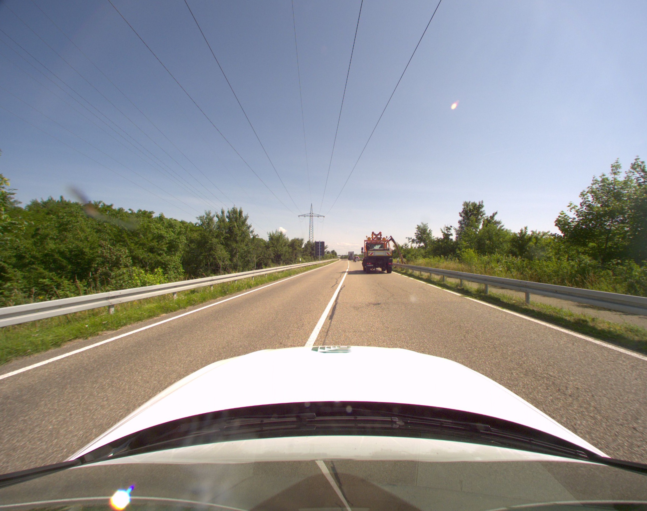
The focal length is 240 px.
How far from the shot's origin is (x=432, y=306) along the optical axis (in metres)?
7.14

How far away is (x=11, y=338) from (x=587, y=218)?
71.5ft

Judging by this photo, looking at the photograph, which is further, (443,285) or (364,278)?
(364,278)

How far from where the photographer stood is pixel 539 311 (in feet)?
19.3

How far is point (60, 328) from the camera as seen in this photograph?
4585 mm

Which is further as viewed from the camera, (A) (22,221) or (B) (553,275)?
(B) (553,275)

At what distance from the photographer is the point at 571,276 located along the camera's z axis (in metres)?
10.2

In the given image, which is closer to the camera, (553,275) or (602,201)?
(553,275)

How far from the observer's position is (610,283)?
8.29 metres

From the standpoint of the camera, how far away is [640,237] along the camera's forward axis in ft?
35.1

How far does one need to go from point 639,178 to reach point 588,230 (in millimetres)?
3039

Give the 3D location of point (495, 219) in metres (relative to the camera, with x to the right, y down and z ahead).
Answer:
(24.70, -5.08, 35.69)

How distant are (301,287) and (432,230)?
32.0m

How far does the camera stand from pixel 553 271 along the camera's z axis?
11.3 m

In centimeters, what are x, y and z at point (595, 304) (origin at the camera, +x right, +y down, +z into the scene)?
(540, 100, 489)

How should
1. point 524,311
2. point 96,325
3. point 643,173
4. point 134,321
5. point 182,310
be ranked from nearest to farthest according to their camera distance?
point 96,325 < point 134,321 < point 524,311 < point 182,310 < point 643,173

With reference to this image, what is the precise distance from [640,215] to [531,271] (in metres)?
4.46

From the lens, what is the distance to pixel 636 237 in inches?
424

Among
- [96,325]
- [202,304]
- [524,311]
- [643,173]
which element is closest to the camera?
[96,325]

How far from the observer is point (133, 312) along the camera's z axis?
591 centimetres

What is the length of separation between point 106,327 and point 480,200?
40522mm

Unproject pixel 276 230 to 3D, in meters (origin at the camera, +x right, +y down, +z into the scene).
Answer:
(-8.99, -4.13, 42.51)

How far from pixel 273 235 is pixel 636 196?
36.6m
